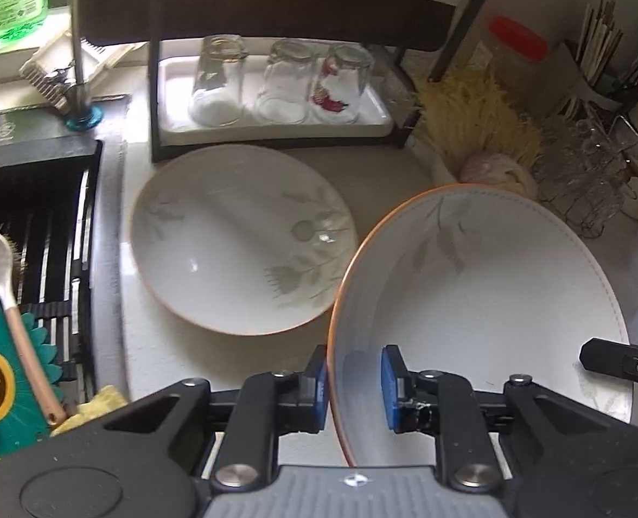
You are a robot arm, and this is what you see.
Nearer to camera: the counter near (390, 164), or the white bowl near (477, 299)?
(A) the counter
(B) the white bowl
B
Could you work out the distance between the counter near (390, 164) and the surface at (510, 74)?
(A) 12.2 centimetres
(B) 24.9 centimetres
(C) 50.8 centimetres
B
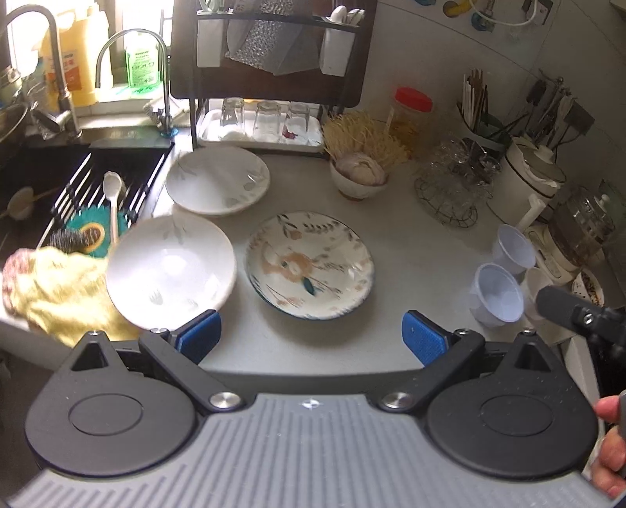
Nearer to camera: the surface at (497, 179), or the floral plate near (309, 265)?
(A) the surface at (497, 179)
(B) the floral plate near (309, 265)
B
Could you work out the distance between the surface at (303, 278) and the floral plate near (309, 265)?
2.6 centimetres
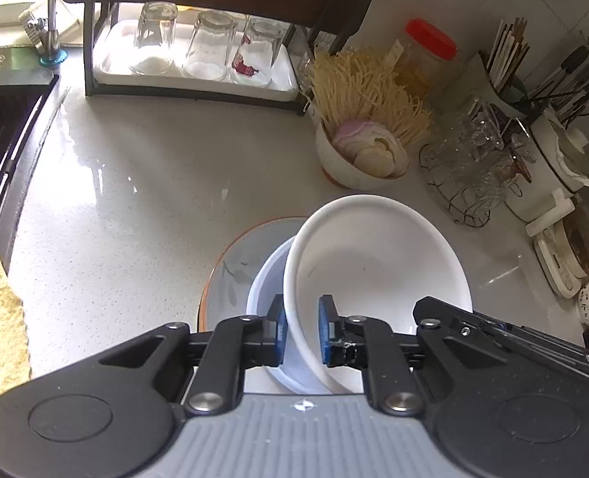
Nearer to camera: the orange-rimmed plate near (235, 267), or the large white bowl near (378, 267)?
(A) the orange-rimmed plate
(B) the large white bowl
B
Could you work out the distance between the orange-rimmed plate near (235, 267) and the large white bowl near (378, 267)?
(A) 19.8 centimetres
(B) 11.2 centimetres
B
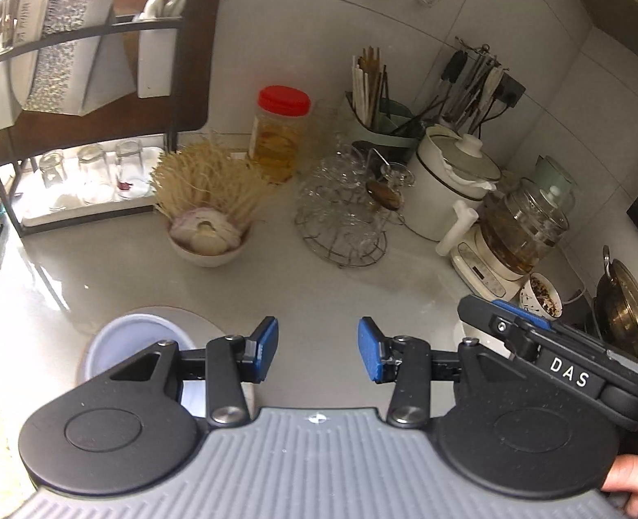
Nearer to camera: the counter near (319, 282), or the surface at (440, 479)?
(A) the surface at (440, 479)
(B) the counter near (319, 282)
A
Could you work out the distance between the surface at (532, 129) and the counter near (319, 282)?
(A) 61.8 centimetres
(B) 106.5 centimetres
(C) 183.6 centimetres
B
